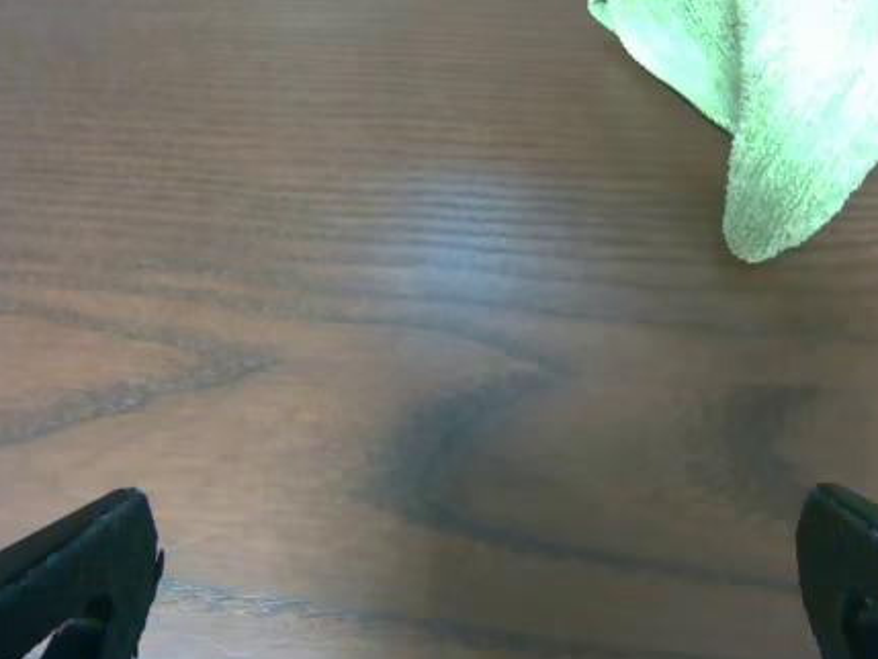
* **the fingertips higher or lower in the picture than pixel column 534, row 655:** Higher.
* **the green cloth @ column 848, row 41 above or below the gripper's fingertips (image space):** Above.
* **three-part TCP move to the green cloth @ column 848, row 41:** Right 11 centimetres, up 6 centimetres, forward 13 centimetres.
